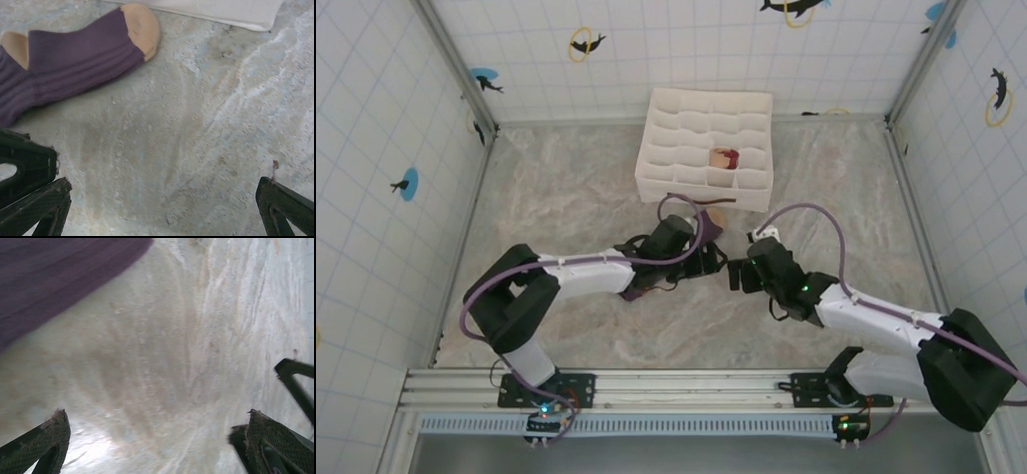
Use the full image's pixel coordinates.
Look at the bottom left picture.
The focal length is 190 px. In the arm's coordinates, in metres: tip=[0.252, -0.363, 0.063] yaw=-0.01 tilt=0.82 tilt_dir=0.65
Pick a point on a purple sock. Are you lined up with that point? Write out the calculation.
Purple sock: at (59, 277)
Where the gripper would land if lowered vertically: (108, 402)
Offset right in the picture ≈ -0.035 m
Offset up in the picture ≈ 0.077 m
Picture right, in the arm's axes = (cos(yaw), sin(yaw)) = (cos(-0.01), sin(-0.01)) = (1.000, -0.010)
Picture up, in the arm's axes = (-sin(yaw), cos(yaw)) = (0.010, 1.000)
Move = offset right * picture right + offset up * picture up = -0.035 * (1.000, -0.010) + 0.077 * (0.010, 1.000) = (-0.034, 0.077) m
Target = tip + move = (0.252, -0.363) + (-0.034, 0.077) = (0.218, -0.286) m
Length of the move = sqrt((-0.034)^2 + 0.077^2) = 0.084 m
Lined up (within 0.02 m)? 0.084 >= 0.02, so no
